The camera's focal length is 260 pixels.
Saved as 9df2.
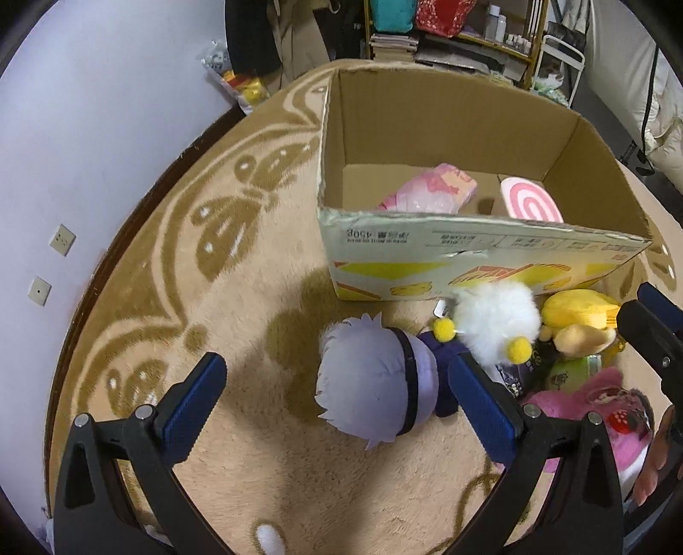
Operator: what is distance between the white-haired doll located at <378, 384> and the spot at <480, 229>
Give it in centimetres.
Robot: 9.0
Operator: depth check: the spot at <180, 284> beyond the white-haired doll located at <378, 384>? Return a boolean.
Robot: true
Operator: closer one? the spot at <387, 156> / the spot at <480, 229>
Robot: spot at <480, 229>
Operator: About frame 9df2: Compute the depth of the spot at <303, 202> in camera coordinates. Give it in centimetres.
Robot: 23.6
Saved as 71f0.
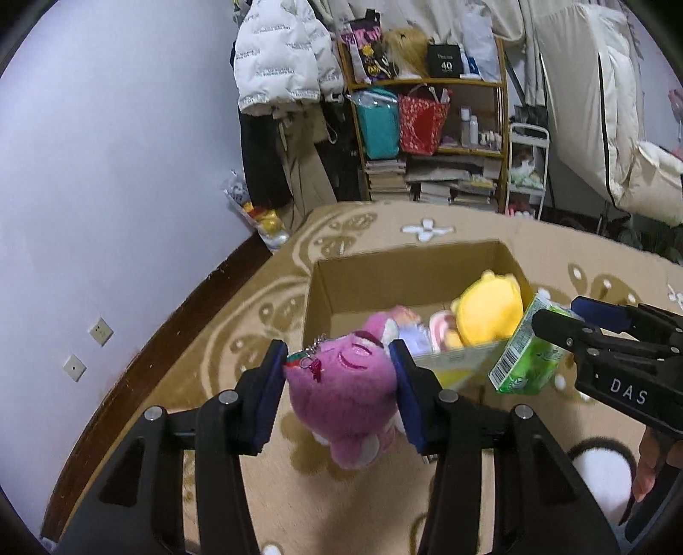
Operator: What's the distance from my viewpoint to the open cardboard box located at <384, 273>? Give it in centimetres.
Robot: 33.4
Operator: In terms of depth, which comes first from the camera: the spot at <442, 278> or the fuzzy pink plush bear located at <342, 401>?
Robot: fuzzy pink plush bear located at <342, 401>
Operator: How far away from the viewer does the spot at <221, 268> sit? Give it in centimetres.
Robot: 126.2
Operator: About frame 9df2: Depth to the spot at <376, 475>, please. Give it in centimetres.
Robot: 14.0
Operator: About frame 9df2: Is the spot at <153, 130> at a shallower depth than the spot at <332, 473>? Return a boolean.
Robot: false
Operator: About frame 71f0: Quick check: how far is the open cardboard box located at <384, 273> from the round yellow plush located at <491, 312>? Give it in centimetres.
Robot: 14.6
